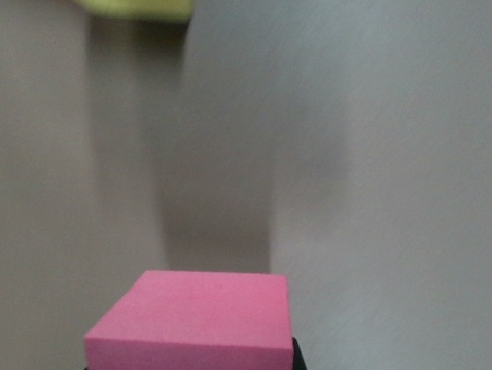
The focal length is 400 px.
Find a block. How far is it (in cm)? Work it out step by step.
Position in the image: (190, 355)
Edges: (89, 365), (291, 365)
Apparent size = 291 - 89 = 202 px
Actual size ≈ 5.9 cm
Depth = focal length × actual size / apparent size = 400 × 5.9 / 202 = 11.7 cm
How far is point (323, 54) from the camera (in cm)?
21.8
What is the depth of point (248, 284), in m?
0.16
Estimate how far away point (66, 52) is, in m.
0.24
